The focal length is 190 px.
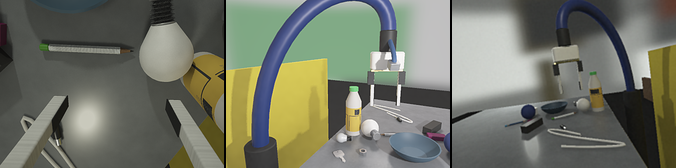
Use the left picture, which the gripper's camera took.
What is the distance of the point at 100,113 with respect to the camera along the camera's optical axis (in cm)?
27.1

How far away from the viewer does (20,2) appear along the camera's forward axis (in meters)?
0.222

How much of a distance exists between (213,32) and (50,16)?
197 millimetres

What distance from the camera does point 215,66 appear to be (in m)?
0.180

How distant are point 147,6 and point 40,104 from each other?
0.194 meters

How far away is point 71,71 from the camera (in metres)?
0.250

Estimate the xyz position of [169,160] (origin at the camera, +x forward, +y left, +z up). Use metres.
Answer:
(0.297, -0.092, -0.122)

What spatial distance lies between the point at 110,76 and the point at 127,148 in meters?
0.122

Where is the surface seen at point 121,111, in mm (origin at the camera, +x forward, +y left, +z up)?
(269, -13, -40)

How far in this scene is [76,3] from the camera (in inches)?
7.75

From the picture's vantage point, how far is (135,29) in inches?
8.92

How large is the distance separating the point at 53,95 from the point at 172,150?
0.198 metres

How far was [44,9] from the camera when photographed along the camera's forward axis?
0.732 feet

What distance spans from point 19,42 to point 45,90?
2.69 inches

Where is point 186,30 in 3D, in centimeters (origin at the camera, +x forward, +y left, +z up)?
(22.4, -9.0, 6.5)

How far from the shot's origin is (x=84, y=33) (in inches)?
9.10

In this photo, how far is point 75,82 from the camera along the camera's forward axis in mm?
255
